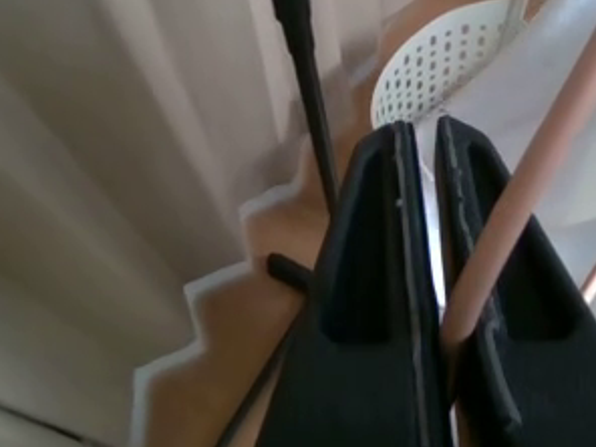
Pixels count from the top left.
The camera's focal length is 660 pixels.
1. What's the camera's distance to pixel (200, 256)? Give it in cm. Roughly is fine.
127 cm
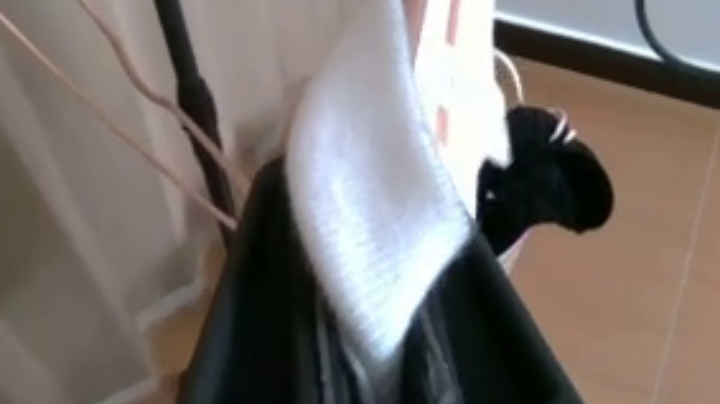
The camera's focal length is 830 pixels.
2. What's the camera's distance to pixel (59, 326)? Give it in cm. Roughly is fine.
116 cm
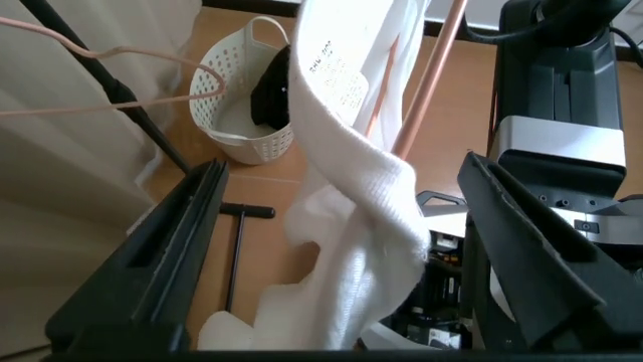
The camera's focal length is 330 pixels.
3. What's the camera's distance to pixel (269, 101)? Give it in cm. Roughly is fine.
121 cm
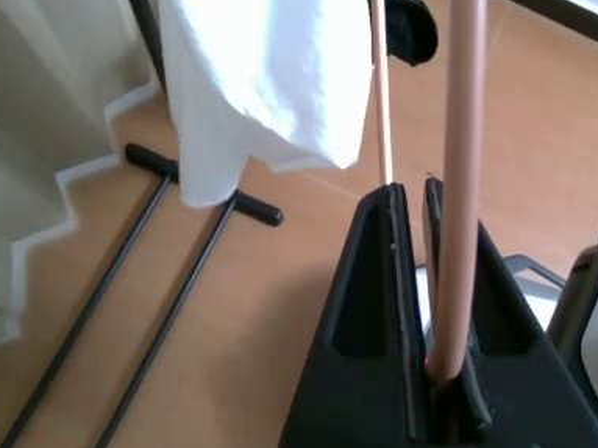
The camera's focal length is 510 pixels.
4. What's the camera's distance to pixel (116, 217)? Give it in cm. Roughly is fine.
127 cm
